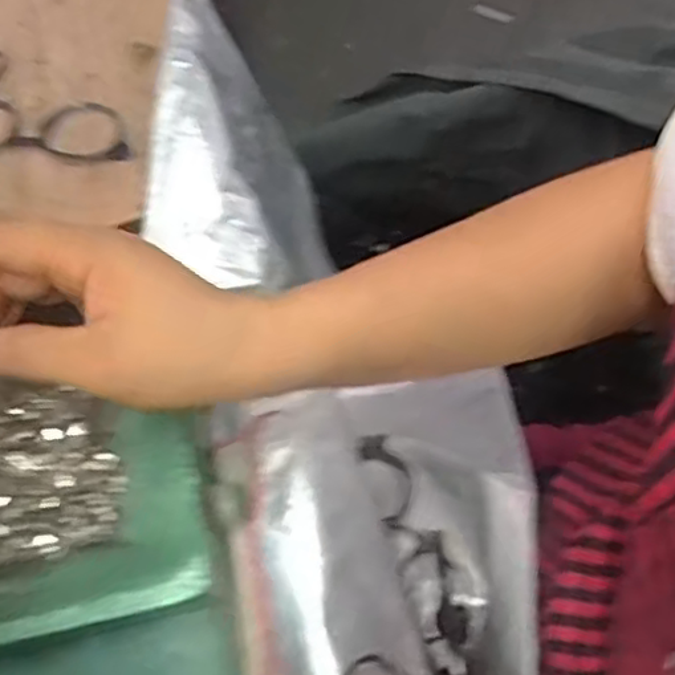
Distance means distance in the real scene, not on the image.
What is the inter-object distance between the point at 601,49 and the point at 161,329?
1.501 metres

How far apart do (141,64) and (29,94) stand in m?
0.092

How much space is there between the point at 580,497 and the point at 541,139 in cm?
106.2

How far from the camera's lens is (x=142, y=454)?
39.0 cm

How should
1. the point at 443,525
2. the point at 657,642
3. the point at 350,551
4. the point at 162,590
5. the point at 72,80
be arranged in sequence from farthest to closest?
the point at 72,80 > the point at 443,525 > the point at 350,551 > the point at 162,590 > the point at 657,642

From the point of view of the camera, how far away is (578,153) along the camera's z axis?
1.424 metres

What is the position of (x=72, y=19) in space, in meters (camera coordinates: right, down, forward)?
(-0.234, -0.280, 0.678)

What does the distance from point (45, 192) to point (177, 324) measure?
0.285 meters

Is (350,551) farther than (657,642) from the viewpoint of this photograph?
Yes

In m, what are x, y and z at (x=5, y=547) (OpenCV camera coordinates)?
(-0.157, 0.099, 0.373)

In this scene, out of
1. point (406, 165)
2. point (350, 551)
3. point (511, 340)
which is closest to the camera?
point (511, 340)

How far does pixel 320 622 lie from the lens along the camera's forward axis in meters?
0.413

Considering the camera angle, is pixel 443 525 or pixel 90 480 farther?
pixel 443 525

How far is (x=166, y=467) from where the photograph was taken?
384 mm

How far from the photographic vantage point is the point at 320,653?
15.97 inches

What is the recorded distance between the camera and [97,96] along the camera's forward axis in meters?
0.619

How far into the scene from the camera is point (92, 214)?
54.8cm

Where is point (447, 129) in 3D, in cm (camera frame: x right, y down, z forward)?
(19.8, -37.8, 144.3)

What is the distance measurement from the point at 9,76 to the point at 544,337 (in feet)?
1.592

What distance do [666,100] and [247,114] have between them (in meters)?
0.944

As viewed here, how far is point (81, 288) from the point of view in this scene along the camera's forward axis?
0.326 m

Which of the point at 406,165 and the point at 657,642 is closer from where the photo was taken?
the point at 657,642

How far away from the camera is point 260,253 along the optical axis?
50.9 cm
